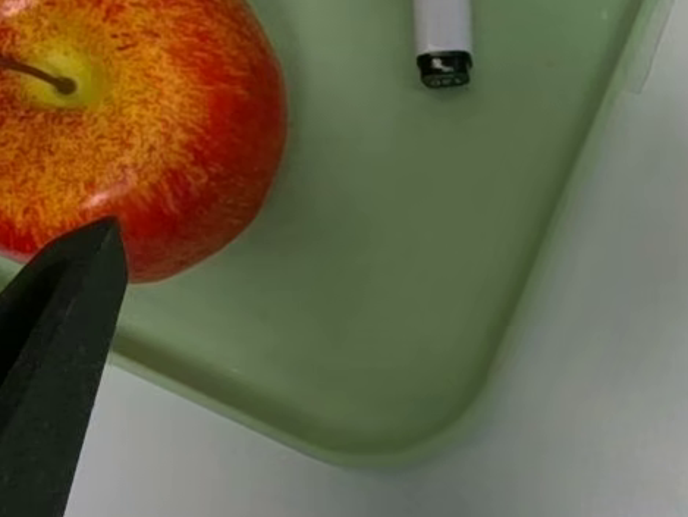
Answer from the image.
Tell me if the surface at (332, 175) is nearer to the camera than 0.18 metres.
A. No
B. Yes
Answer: A. No
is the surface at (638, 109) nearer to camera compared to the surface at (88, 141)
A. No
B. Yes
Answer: A. No
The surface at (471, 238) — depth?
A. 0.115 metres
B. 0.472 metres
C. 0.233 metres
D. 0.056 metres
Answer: C. 0.233 metres
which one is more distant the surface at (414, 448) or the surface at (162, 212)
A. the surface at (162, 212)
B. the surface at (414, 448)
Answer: B. the surface at (414, 448)
